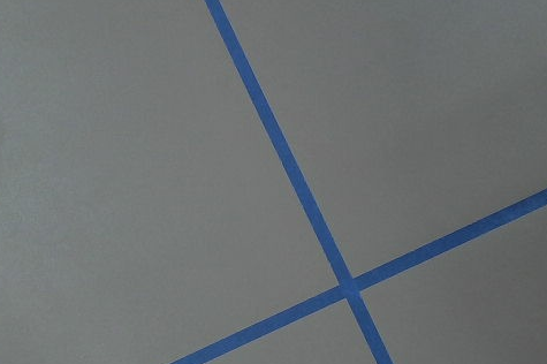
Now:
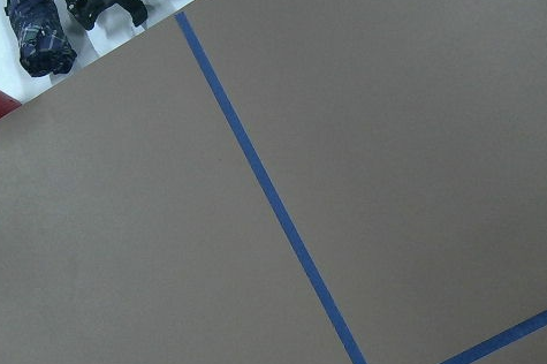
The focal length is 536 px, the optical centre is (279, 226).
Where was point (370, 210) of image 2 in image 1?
[350, 73]
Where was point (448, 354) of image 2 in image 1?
[430, 237]
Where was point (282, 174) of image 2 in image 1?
[250, 29]
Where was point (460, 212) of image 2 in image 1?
[453, 78]
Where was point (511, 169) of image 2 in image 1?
[515, 31]
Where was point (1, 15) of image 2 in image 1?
out of view
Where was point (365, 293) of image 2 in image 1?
[340, 167]
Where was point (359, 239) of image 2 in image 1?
[336, 106]
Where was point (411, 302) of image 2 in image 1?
[392, 179]
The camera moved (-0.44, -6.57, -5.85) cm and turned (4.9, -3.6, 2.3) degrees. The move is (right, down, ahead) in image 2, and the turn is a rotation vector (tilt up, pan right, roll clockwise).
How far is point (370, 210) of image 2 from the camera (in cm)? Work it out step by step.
Match in image 1: (350, 73)
Lens distortion: small
Without the rotation = (350, 73) rotated by (-4.9, 3.6, -2.3) degrees = (378, 117)
Disparity in y = 117 - 210 = -93 px
Pixels from centre = 117 - 226 = -109 px
Depth = (focal length * move down - pixels from centre * move ahead) / disparity = (536 * (-6.57) - (-109) * (-5.85)) / (-93) = (-3521.52 - 637.65) / (-93) = -4159.17 / (-93) = 44.7 cm
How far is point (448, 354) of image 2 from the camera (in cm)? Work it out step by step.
Match in image 1: (430, 237)
Lens distortion: small
Without the rotation = (430, 237) rotated by (-4.9, 3.6, -2.3) degrees = (469, 277)
Disparity in y = 277 - 354 = -77 px
Pixels from centre = 277 - 226 = 51 px
Depth = (focal length * move down - pixels from centre * move ahead) / disparity = (536 * (-6.57) - 51 * (-5.85)) / (-77) = (-3521.52 - (-298.35)) / (-77) = -3223.17 / (-77) = 41.9 cm
